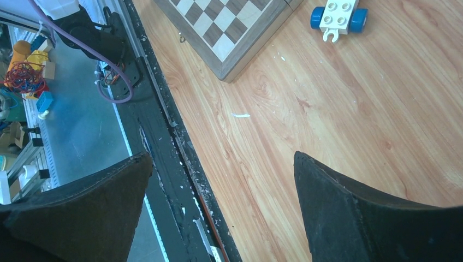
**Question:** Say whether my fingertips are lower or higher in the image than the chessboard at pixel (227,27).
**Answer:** Lower.

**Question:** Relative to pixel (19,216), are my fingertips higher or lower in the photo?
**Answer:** Higher.

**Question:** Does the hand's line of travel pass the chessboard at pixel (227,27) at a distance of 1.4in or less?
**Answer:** No.

